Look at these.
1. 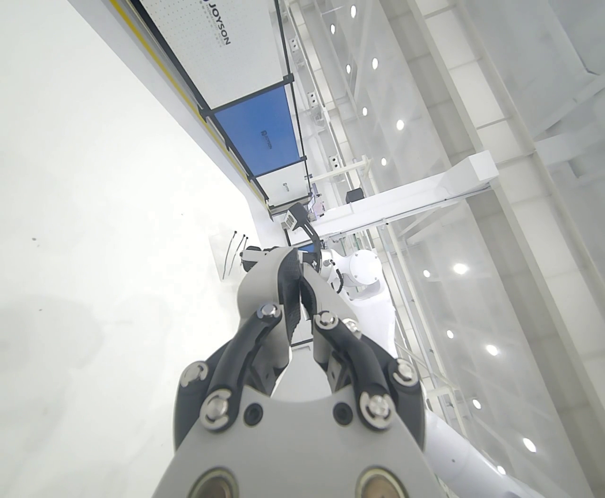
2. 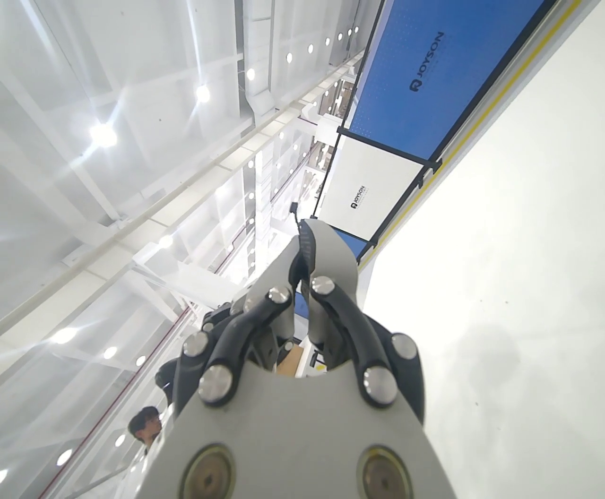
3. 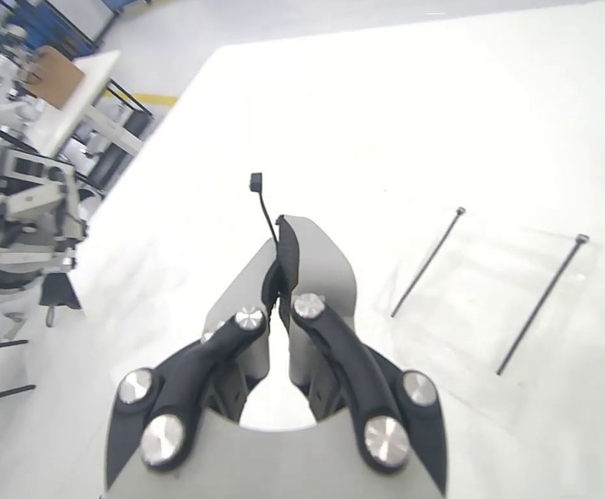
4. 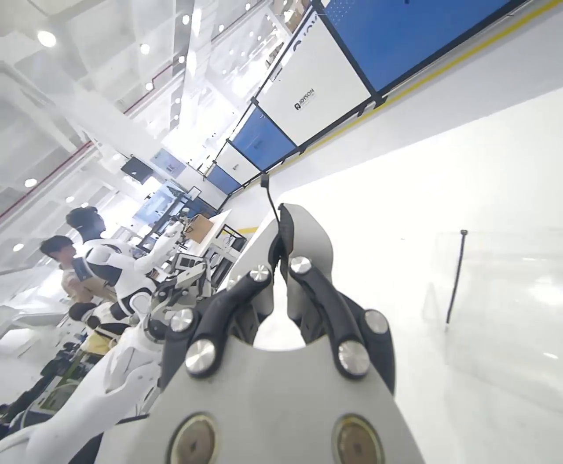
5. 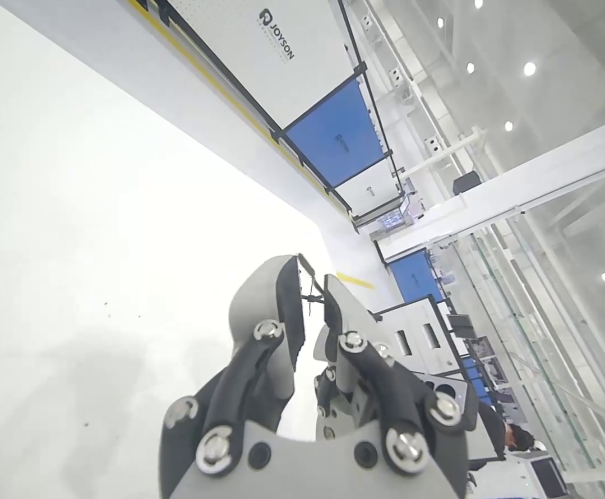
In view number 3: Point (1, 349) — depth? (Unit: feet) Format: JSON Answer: {"result_ft": 6.8}
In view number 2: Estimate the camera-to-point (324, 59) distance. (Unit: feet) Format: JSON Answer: {"result_ft": 35.3}
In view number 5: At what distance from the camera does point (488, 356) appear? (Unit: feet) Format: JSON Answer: {"result_ft": 13.9}
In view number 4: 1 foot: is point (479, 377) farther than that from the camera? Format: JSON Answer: {"result": false}
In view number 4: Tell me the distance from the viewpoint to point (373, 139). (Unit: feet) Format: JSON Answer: {"result_ft": 6.1}
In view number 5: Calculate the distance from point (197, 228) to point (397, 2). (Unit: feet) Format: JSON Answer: {"result_ft": 22.4}
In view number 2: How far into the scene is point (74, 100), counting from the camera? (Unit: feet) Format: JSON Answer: {"result_ft": 16.8}
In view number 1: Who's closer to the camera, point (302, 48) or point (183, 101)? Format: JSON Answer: {"result": "point (183, 101)"}
